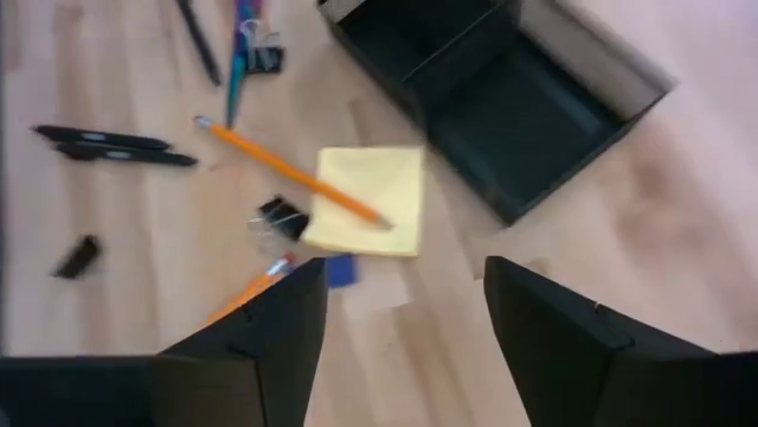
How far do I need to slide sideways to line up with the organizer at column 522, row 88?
8.9 cm to the right
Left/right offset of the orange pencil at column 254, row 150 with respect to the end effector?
10.4 cm to the left
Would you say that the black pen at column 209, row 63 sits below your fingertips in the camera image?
no
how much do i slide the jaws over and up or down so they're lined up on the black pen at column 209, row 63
15.3 cm to the left; 5.9 cm up
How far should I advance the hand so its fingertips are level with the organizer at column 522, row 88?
18.2 cm
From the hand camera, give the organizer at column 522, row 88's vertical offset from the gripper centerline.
4.2 cm up
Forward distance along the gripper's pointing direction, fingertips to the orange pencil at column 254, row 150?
19.3 cm
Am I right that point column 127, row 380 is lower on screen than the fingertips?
yes
